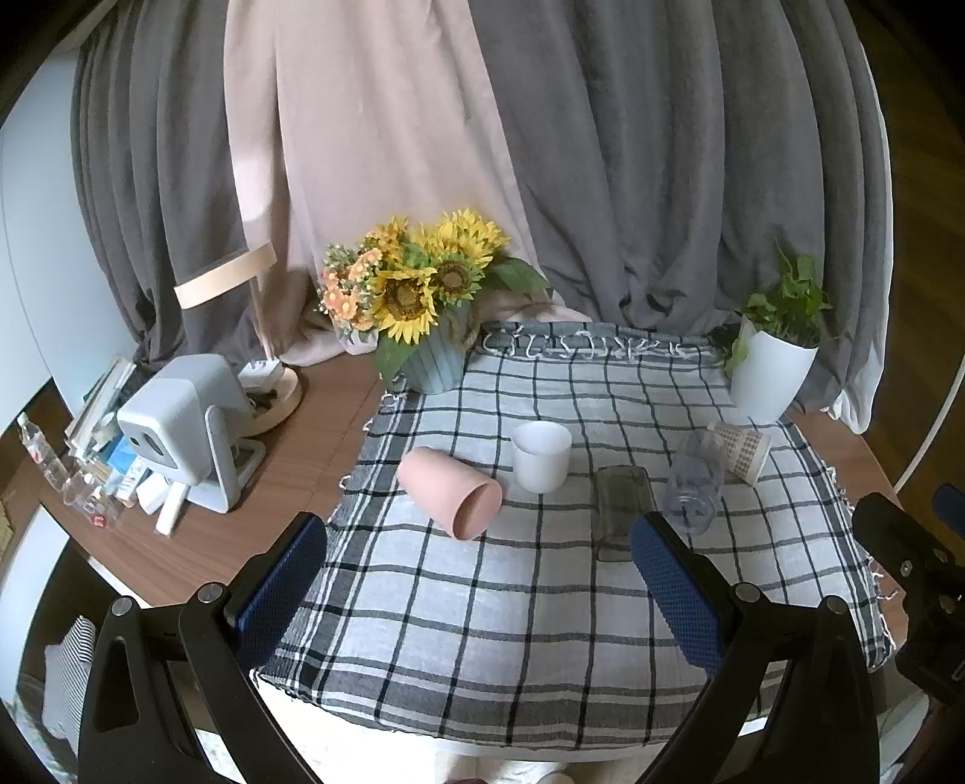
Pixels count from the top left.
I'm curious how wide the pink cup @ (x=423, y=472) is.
6.4 cm.
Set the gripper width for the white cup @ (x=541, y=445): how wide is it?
6.1 cm.
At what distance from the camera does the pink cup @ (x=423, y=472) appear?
38.3 cm.
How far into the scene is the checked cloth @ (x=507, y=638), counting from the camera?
29.1 cm.
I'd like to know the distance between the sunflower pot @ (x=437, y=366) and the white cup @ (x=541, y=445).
21.9 cm.
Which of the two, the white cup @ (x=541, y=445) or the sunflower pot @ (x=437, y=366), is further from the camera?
The sunflower pot.
